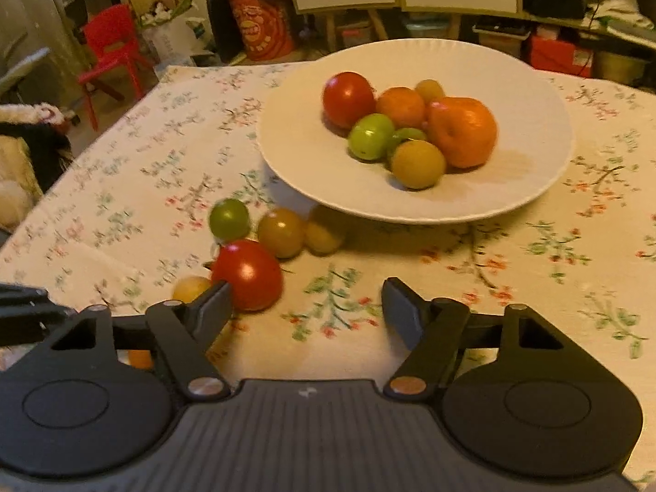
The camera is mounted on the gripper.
Q: Which side should I shove the big orange near (460, 125) from, left or right, so it slides out of the frame across the closer side edge?
A: left
Q: Were the wrist camera rolled upside down about its lens axis, would the small round yellow fruit near (417, 164) show up to the right or left of the red tomato near (243, 264)?
A: left
